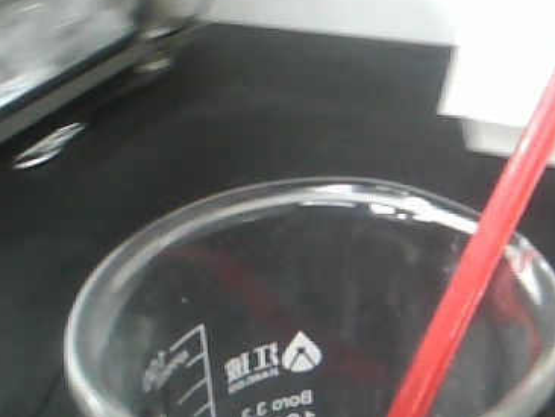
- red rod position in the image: x=525, y=179
